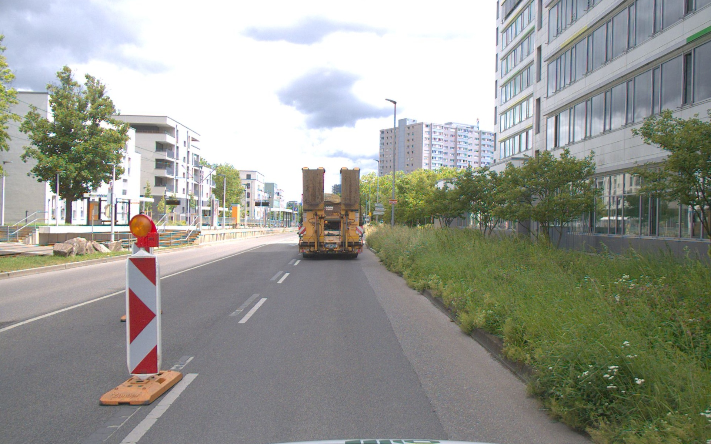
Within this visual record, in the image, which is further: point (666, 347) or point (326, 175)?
point (326, 175)

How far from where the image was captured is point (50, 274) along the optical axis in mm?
17487

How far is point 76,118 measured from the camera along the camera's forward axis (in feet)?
165

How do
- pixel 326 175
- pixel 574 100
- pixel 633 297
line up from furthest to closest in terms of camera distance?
pixel 574 100, pixel 326 175, pixel 633 297

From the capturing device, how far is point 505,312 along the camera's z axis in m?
7.57

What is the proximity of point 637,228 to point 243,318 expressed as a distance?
21492 mm

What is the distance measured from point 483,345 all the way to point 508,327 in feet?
2.68

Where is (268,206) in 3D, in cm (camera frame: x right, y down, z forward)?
(-1118, -140, 7219)

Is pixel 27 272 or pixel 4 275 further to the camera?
pixel 27 272

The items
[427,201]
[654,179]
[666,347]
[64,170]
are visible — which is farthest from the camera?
[64,170]

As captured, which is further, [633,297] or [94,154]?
[94,154]

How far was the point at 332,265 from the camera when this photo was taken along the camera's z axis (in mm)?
21222

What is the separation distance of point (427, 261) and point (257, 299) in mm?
4047

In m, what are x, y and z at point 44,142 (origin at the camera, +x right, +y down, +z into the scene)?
(-27.10, -6.18, 51.22)

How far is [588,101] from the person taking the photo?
3159cm

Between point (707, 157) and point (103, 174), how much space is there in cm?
5233

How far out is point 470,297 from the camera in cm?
933

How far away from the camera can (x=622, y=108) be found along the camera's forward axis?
89.9 ft

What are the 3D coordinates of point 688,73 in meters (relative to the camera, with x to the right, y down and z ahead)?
(12.37, -5.23, 22.61)

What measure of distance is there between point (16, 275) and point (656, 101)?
24066 mm

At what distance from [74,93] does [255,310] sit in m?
50.6

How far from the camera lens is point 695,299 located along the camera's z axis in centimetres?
637

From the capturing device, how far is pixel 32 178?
205ft
